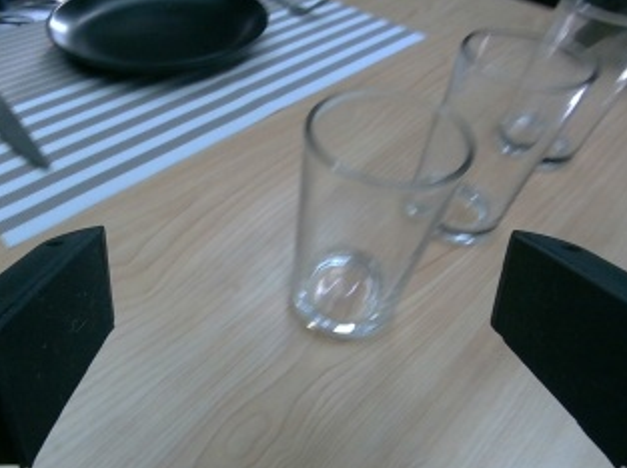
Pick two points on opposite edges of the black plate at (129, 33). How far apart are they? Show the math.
Actual span ~ 19.5 cm
Edges: (49, 34), (259, 34)
Span in the image = 259 - 49 = 210 px
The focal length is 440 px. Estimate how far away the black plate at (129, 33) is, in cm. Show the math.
Distance from the camera = focal length * actual span / span in the image = 440 * 19.5 / 210 = 40.9 cm
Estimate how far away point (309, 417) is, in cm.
20.1
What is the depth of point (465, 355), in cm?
22.3
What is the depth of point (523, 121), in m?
0.20
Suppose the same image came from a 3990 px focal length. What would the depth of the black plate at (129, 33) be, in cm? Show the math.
Distance from the camera = focal length * actual span / span in the image = 3990 * 19.5 / 210 = 370.5 cm
